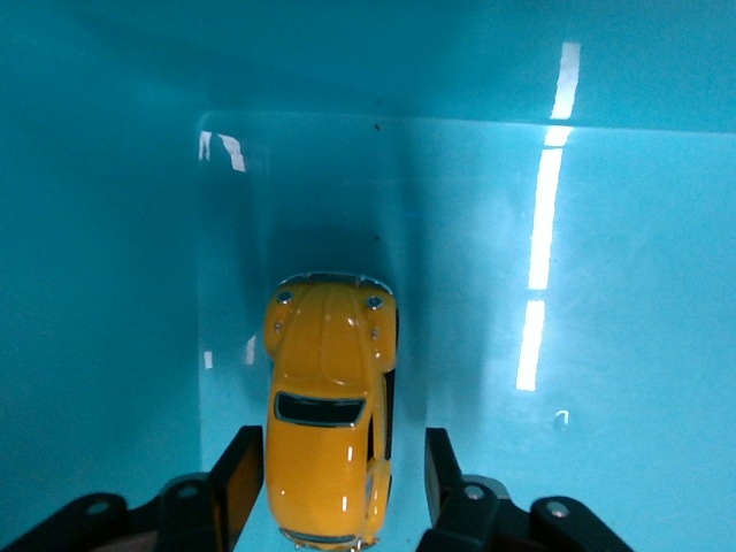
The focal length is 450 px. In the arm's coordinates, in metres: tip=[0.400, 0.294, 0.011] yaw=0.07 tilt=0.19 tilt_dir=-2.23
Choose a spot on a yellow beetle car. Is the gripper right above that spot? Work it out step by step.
Yellow beetle car: pixel (330, 414)
Spot straight below the gripper: (343, 449)
Gap right in the picture ≈ 0.003 m
Gap up in the picture ≈ 0.033 m
Picture right, in the arm's axes = (cos(yaw), sin(yaw)) = (cos(0.07), sin(0.07)) = (0.998, 0.070)
Picture up, in the arm's axes = (-sin(yaw), cos(yaw)) = (-0.070, 0.998)
Move = gap right × picture right + gap up × picture up = 0.003 × (0.998, 0.070) + 0.033 × (-0.070, 0.998) = (0.001, 0.033) m
Target = tip + move = (0.400, 0.294) + (0.001, 0.033) = (0.401, 0.327) m
Distance to move = √(0.001² + 0.033²) = 0.033 m
Lined up (within 0.02 m)? 0.033 ≥ 0.02, so no
